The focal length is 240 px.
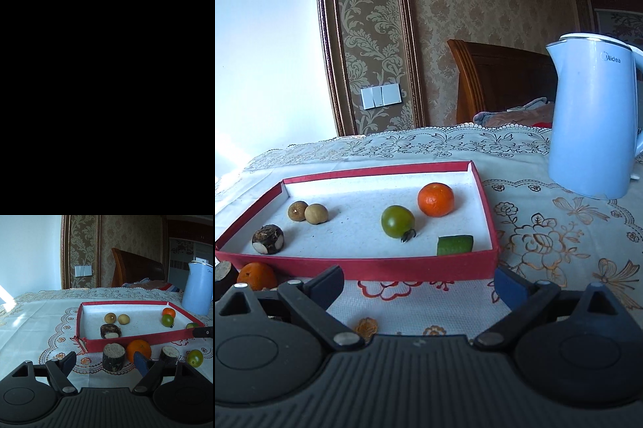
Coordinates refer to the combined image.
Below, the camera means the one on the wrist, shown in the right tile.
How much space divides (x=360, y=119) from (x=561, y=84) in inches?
32.44

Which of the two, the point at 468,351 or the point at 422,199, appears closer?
the point at 468,351

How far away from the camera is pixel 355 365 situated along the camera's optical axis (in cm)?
4.6

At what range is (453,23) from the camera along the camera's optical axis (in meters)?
1.003

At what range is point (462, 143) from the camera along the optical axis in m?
0.523

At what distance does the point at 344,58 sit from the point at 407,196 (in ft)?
2.588

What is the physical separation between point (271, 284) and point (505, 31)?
1727 millimetres

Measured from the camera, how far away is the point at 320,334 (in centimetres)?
5.7

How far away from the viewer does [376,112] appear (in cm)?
95.5

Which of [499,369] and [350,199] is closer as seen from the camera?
[499,369]

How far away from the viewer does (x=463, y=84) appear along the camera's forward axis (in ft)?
3.601

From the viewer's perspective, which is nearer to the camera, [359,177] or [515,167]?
[359,177]

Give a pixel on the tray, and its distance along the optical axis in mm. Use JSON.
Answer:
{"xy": [376, 171], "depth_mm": 350}

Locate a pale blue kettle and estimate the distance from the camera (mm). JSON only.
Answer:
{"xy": [597, 112], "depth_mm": 248}

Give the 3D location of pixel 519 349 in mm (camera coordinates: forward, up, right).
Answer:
(52, -34, 23)

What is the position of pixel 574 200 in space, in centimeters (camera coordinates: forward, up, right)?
(28.7, 1.7, 19.5)

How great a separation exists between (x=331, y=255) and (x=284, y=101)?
853mm

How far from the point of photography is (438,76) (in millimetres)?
1095

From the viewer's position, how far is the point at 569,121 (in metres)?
0.288
